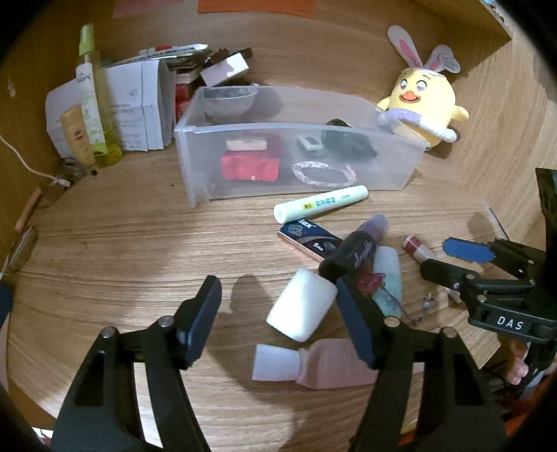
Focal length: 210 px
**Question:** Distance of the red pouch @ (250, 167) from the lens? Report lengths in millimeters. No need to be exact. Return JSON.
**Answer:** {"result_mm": 172}

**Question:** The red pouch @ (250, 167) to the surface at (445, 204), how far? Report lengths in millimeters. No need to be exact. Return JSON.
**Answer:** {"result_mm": 272}

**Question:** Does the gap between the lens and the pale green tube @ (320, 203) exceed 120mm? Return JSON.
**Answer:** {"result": true}

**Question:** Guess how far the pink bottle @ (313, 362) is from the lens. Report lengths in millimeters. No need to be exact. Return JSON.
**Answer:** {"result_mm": 95}

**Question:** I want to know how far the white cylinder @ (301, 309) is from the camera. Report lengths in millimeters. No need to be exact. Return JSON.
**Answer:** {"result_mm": 99}

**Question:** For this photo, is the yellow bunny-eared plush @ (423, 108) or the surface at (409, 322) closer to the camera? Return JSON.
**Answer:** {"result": "surface at (409, 322)"}

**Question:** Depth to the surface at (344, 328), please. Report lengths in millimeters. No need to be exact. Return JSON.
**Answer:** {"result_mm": 125}

